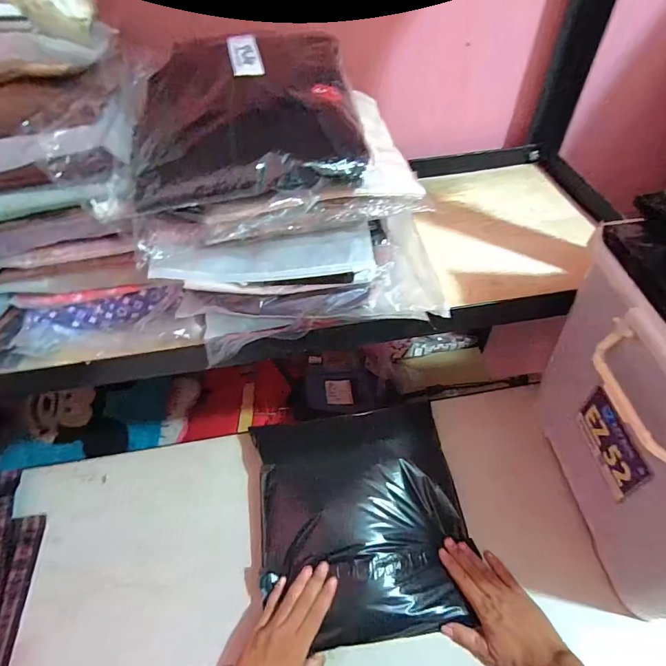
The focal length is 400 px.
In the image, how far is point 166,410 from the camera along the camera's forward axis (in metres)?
1.091

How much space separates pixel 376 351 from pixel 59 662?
92.6 cm

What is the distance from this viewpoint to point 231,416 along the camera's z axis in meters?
1.198

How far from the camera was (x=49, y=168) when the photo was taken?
35.1cm

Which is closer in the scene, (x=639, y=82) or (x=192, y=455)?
(x=192, y=455)

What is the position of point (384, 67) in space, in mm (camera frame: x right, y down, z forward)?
(90, -457, 693)

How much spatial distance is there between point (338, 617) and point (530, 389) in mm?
415

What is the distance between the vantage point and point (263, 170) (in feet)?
1.278

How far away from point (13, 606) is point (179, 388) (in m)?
0.635

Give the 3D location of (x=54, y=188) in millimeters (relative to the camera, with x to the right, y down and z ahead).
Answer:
(-263, -137, 379)

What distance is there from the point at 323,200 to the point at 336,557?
0.421 meters

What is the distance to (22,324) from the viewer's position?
531 mm

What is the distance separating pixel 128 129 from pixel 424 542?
60.6 cm

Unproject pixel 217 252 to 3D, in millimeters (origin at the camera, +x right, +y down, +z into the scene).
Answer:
(-128, -89, 446)

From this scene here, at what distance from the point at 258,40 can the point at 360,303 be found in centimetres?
33.2

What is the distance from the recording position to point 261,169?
1.278ft

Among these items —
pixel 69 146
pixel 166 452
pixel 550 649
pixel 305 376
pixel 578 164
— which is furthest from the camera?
pixel 305 376

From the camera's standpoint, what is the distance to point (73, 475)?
61.1cm

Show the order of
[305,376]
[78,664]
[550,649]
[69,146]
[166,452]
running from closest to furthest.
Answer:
[69,146] → [550,649] → [78,664] → [166,452] → [305,376]

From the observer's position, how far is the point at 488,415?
24.86 inches

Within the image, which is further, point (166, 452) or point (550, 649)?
point (166, 452)

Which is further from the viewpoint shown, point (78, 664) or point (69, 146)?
point (78, 664)

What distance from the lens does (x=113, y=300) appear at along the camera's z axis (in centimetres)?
55.4
